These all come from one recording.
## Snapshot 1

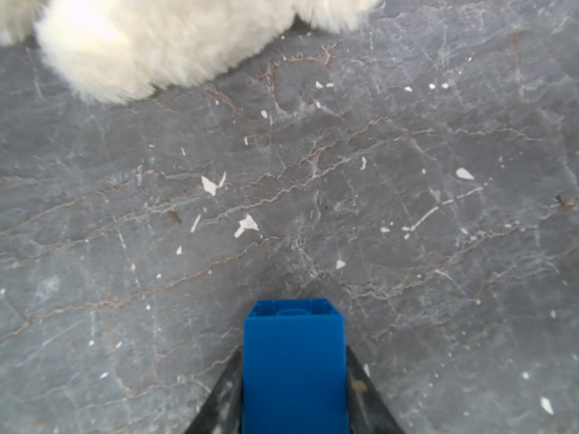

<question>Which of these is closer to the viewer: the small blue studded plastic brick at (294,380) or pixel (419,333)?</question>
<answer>the small blue studded plastic brick at (294,380)</answer>
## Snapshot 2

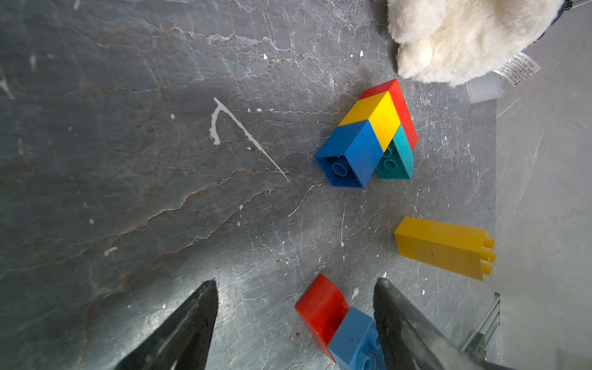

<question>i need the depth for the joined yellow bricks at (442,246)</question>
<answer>~20.2 cm</answer>
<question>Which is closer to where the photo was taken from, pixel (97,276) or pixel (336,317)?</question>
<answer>pixel (97,276)</answer>
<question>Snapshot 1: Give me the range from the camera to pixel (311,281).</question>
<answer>~10.9 cm</answer>
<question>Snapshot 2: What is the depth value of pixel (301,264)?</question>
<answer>~16.0 cm</answer>
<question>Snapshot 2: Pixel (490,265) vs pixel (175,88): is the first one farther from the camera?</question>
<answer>yes</answer>
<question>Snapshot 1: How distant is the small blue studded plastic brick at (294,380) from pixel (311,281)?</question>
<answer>~4.3 cm</answer>
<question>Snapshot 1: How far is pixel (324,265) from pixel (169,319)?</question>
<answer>~6.9 cm</answer>
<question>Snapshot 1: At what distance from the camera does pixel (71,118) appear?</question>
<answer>~11.4 cm</answer>
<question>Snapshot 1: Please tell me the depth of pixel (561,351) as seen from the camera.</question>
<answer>~11.0 cm</answer>
